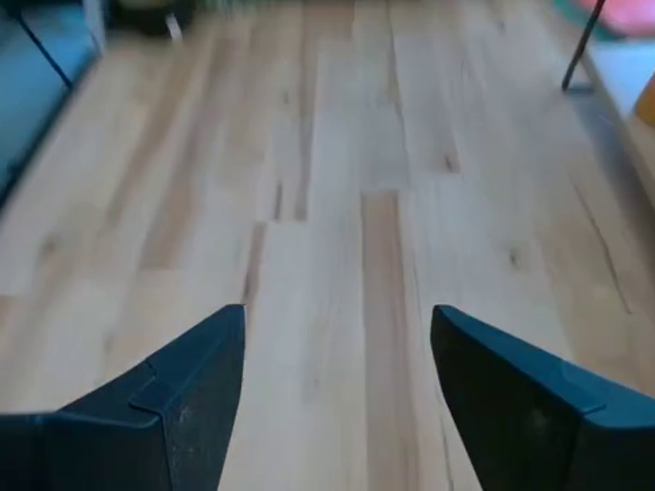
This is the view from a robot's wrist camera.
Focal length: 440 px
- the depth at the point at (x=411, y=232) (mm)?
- 351 millimeters
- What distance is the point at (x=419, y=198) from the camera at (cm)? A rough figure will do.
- 37 centimeters
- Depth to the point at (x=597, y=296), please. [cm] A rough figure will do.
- 31 centimeters
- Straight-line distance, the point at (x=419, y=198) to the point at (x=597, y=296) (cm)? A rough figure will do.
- 14 centimeters
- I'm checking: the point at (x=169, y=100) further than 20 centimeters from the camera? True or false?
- True
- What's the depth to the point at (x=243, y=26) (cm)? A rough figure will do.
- 56 centimeters
